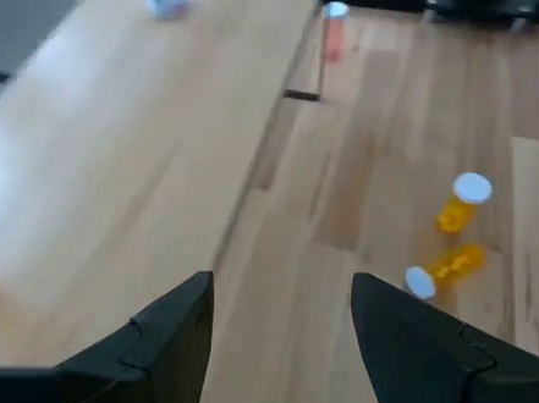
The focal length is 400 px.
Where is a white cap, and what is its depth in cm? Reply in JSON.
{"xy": [473, 188], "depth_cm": 31.1}
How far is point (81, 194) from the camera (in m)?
0.229
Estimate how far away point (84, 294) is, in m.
0.196
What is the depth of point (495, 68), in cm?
46.8
